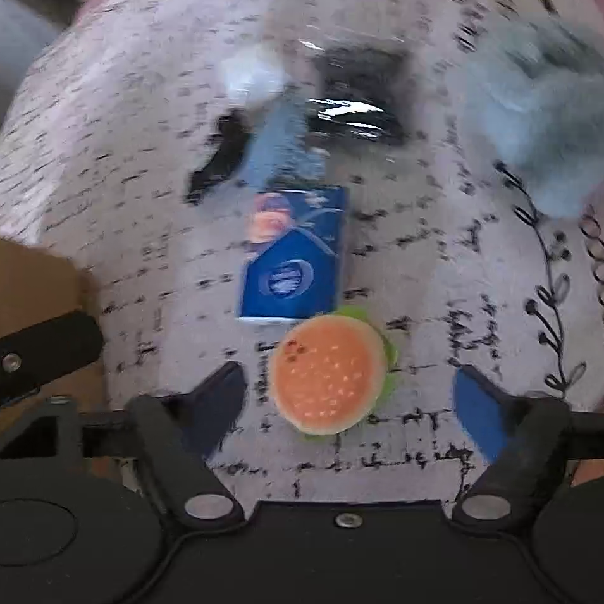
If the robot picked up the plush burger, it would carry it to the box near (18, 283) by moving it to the left in the frame.
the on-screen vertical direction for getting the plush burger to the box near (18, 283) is up
